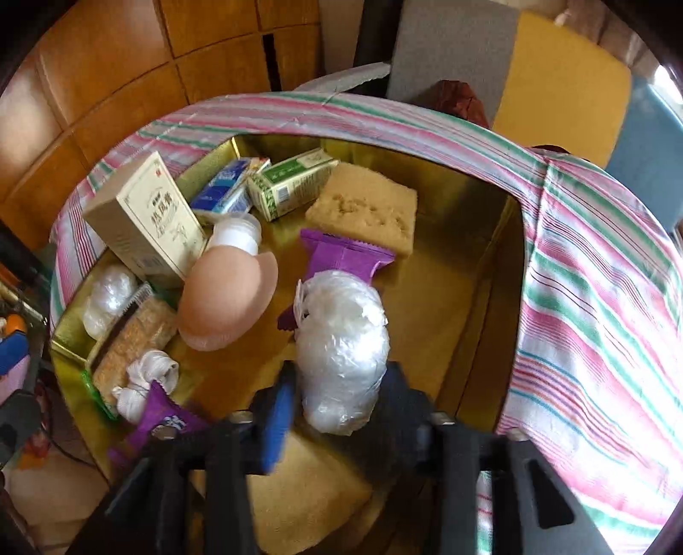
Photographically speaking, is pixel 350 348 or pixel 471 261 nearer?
pixel 350 348

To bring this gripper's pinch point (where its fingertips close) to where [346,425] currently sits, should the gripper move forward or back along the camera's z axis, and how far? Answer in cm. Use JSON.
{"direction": "back", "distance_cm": 2.4}

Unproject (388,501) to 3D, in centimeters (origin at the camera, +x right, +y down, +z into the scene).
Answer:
(2.7, 11.2, 11.1)

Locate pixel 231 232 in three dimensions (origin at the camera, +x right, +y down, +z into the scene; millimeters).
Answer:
(-70, -43, 157)

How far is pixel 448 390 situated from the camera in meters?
0.141

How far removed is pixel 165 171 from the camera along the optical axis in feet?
0.460

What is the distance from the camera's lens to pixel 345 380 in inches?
3.77

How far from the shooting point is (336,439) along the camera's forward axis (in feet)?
0.419

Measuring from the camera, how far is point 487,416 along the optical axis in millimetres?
91

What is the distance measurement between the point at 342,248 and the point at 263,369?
0.088 m

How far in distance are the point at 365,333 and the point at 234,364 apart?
103 millimetres

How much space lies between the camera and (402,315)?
6.64 inches

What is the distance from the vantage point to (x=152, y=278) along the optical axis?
17.5 centimetres

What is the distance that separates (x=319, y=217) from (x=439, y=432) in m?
0.138

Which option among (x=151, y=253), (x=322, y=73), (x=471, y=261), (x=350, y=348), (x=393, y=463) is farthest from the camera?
(x=322, y=73)

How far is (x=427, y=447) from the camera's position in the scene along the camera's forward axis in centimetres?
6.8

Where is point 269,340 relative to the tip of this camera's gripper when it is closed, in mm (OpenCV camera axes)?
(-47, -9, 36)

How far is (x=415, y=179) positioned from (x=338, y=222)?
0.082m

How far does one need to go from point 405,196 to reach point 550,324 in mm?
152

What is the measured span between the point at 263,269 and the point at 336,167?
9.5 centimetres

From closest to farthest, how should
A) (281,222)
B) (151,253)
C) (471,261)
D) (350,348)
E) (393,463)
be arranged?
(350,348)
(393,463)
(151,253)
(471,261)
(281,222)

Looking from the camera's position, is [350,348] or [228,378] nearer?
[350,348]

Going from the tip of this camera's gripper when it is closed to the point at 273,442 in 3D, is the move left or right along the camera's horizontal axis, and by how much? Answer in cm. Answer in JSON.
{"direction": "left", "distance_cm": 2.2}

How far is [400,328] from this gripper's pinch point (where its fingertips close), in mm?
54

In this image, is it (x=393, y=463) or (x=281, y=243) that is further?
(x=281, y=243)

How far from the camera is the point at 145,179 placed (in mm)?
122

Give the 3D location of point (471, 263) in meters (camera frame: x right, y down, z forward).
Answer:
(0.103, -0.027, 0.185)
